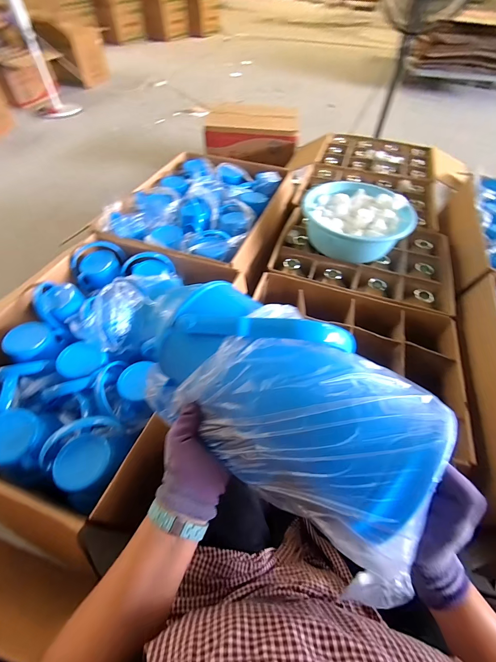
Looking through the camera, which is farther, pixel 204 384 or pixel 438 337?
pixel 438 337

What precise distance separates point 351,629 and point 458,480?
0.537ft

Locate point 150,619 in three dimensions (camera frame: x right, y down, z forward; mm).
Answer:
(-94, 277, 278)

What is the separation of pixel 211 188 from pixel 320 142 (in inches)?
36.69

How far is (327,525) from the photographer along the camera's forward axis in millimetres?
301

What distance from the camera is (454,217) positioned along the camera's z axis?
4.030 feet

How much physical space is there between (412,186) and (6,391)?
1772 mm

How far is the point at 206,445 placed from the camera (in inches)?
13.64

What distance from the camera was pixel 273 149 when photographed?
174.0cm

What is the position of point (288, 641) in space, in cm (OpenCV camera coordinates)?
(3.1, 23.7, 22.2)

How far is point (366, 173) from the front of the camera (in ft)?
4.844

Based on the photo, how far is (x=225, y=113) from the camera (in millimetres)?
2262

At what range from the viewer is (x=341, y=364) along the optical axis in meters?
0.285

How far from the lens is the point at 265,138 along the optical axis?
174.3cm

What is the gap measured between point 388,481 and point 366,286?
2.823 ft

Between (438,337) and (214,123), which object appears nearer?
(438,337)

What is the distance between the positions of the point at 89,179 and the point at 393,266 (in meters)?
2.298

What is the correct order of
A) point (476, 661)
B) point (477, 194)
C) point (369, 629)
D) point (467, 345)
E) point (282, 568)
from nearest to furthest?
point (369, 629) < point (476, 661) < point (282, 568) < point (467, 345) < point (477, 194)

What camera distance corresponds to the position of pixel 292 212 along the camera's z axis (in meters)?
1.253

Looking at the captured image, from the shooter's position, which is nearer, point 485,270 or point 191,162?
point 485,270

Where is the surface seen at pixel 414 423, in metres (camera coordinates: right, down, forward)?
(0.146, 0.081, 0.255)

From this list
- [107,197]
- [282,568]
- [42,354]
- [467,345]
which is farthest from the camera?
[107,197]

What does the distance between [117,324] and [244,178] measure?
2.998 feet
